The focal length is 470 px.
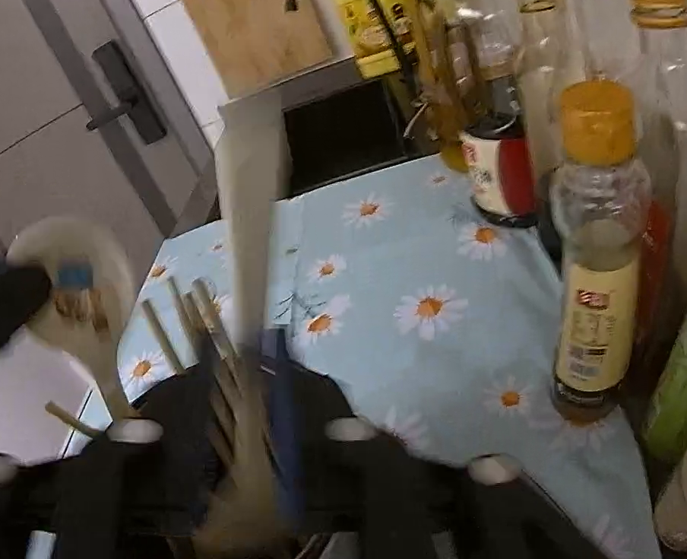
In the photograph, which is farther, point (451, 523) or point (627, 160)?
point (627, 160)

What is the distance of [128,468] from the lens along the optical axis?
2.67 inches

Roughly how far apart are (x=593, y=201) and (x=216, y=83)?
0.978 meters

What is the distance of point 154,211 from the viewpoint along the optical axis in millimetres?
1207

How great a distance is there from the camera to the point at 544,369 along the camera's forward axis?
308 millimetres

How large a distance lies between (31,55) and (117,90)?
0.273 m

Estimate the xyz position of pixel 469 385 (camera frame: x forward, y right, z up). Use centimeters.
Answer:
(32.2, 9.2, -7.6)

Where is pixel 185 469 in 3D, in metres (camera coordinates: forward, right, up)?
(0.071, -0.025, -0.033)

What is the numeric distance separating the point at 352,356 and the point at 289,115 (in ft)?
2.283

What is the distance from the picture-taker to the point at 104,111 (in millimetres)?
1007

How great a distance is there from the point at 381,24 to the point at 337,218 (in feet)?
1.701

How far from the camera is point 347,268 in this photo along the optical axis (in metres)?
0.471

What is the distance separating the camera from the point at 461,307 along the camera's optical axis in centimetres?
37.9

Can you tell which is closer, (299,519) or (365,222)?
(299,519)

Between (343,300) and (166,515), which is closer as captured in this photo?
(166,515)

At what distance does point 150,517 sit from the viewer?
0.063 metres

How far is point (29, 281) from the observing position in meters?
0.113

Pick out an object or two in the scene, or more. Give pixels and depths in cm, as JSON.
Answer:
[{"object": "blurred white scoop handle", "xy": [247, 211], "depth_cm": 10.5}]
